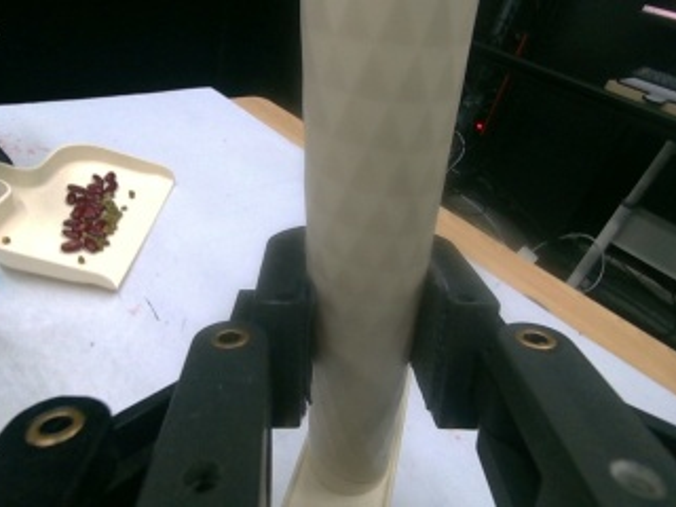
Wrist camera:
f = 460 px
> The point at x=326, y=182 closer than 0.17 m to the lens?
yes
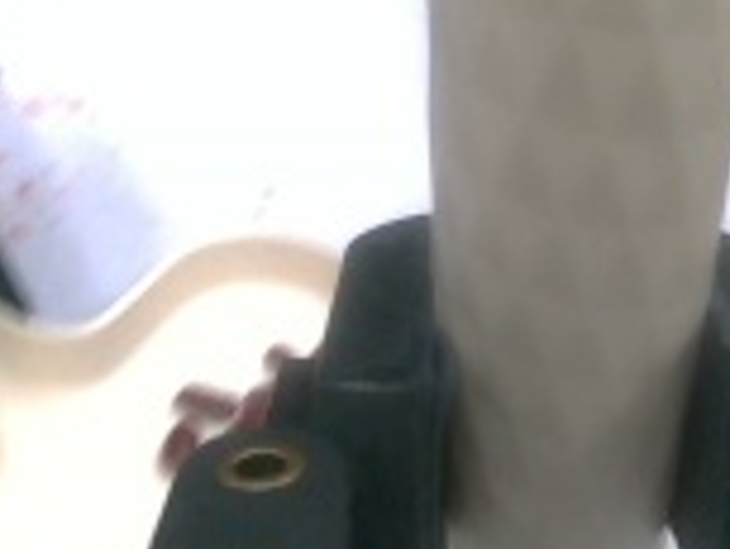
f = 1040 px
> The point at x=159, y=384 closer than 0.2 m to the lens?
no
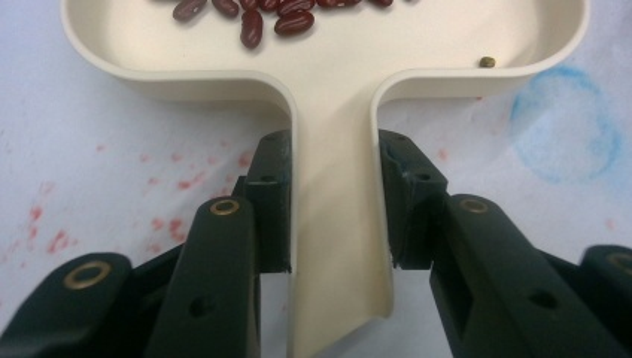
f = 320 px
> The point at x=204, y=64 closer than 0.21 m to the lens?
yes
